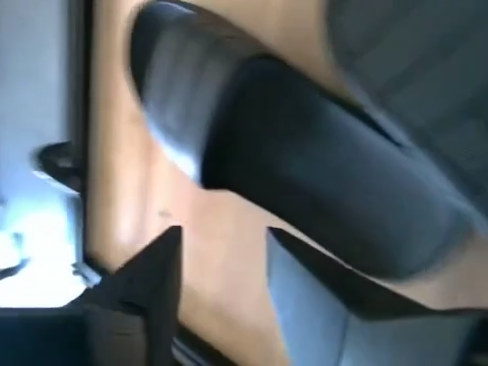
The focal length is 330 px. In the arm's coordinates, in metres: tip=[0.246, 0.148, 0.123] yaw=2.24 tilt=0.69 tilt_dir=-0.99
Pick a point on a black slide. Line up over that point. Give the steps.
Black slide: at (330, 174)
Going straight down, the gripper lands at: (351, 167)
Error right in the image: about -0.012 m
Error up in the image: about -0.006 m
Image right, in the arm's axes = (cos(yaw), sin(yaw)) = (cos(2.24), sin(2.24)) = (-0.620, 0.784)
Image up, in the arm's axes = (-sin(yaw), cos(yaw)) = (-0.784, -0.620)
Move = error right * image right + error up * image up = -0.012 * (-0.620, 0.784) + (-0.006) * (-0.784, -0.620) = (0.012, -0.006) m
Goal = tip + move = (0.246, 0.148) + (0.012, -0.006) = (0.258, 0.142) m
Length of the move = sqrt(0.012^2 + (-0.006)^2) = 0.013 m
Lined up before moving (within 0.02 m)? 0.013 < 0.02, so yes
